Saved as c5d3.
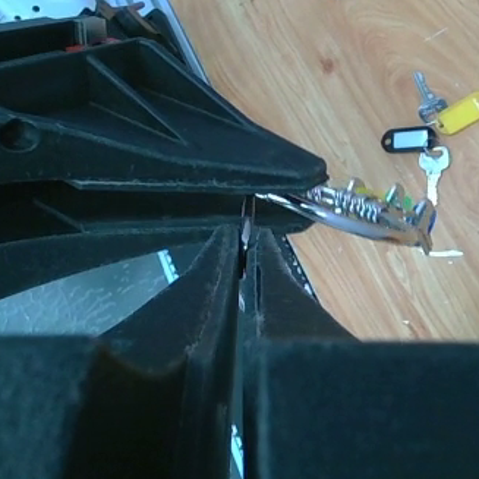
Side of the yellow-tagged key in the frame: right.
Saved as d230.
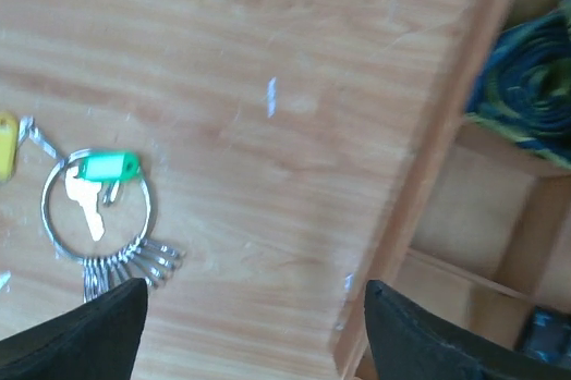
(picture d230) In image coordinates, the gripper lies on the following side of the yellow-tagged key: right.
